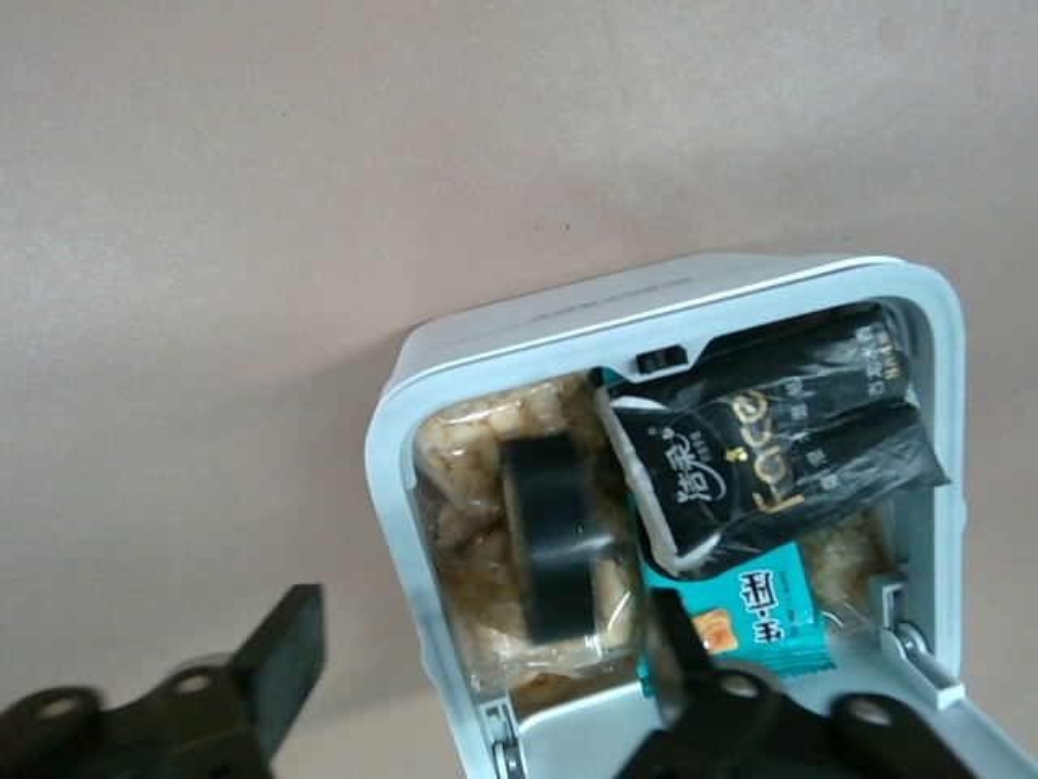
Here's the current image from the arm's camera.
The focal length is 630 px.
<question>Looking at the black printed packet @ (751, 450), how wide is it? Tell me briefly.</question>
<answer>About 4.9 centimeters.</answer>
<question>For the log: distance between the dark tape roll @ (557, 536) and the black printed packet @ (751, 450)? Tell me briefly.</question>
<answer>~5.3 centimeters</answer>
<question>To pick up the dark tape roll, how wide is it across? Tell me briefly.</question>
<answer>Approximately 2.3 centimeters.</answer>
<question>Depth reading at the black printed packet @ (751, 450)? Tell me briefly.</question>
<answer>15.5 centimeters.</answer>
